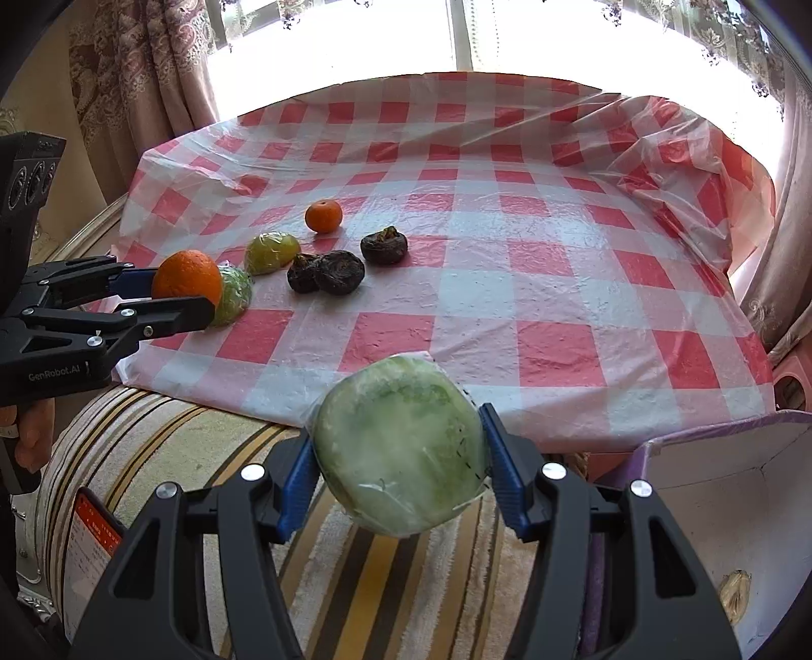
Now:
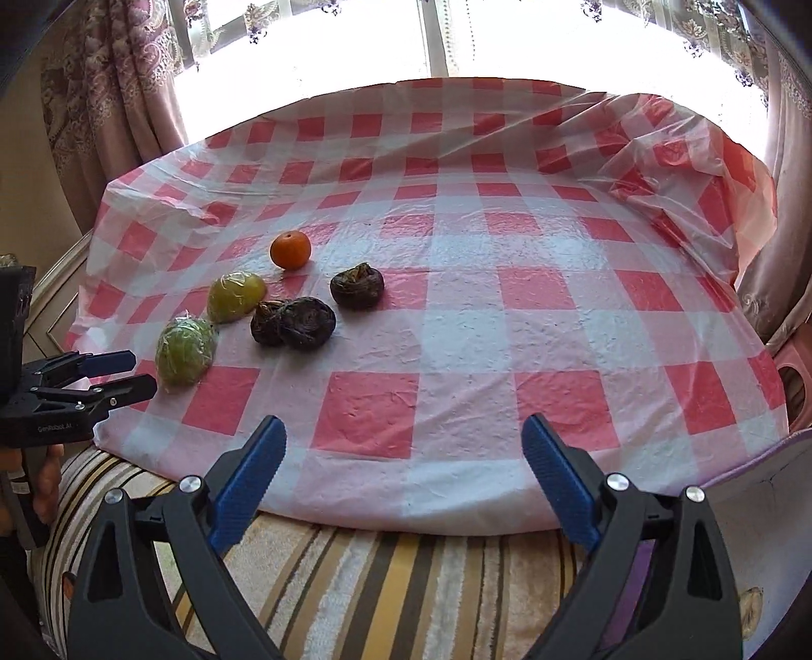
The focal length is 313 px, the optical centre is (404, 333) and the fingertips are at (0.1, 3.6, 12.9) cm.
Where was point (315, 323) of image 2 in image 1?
[347, 272]
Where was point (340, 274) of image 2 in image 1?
[369, 236]
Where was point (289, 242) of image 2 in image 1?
[323, 209]
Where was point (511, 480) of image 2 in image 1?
[510, 402]
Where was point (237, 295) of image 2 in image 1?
[274, 250]
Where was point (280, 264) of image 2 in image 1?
[314, 227]
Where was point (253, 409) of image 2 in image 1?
[286, 342]
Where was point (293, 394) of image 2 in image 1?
[324, 330]
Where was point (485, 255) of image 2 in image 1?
[498, 229]
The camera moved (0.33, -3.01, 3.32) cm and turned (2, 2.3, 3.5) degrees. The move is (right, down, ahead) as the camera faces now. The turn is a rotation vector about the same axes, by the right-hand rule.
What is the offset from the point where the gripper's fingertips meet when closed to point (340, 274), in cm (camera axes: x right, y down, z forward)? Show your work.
Match in image 1: (369, 236)
Lens distortion: too large to triangulate
Estimated depth ≈ 24.1 cm
Right of the camera ≈ -5.1 cm
Down from the camera ≈ -4.7 cm
From the fingertips = (right, down, depth) − fingertips = (-5.1, -4.7, 24.1) − (0.1, 3.6, 12.9) = (-5.2, -8.3, 11.2) cm
Between the fingers? no
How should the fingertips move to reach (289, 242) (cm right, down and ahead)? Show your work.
Match in image 1: (323, 209)
Lens distortion: too large to triangulate
Estimated depth ≈ 27.7 cm
Right of the camera ≈ -11.1 cm
Down from the camera ≈ -8.7 cm
From the fingertips = (right, down, depth) − fingertips = (-11.1, -8.7, 27.7) − (0.1, 3.6, 12.9) = (-11.2, -12.3, 14.8) cm
Between the fingers? no
